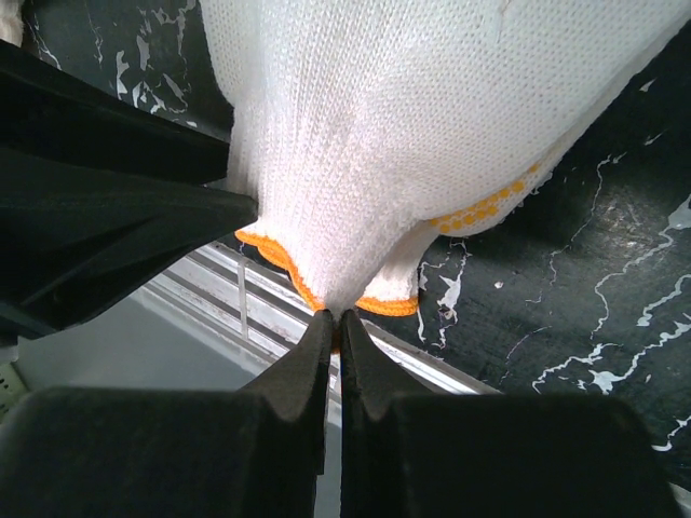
What's the depth of the spot at pixel 555,273 in this frame in cm? -> 14.7
Between the spot at pixel 308,218 and the spot at pixel 604,127, which is further from where the shot was taken? -> spot at pixel 308,218
Give the depth of the spot at pixel 67,44 relative to the camera. Report lengths in cm. -> 20.9
From this vantage point, how far off is the spot at pixel 273,26 in cm? -> 12.1
Give the range difference of the spot at pixel 549,237 relative to the spot at pixel 380,86. Report lengths in cm. -> 2.1
How far apart, point to point, are the spot at pixel 549,237 and the spot at pixel 308,218 in cm? -> 8.2
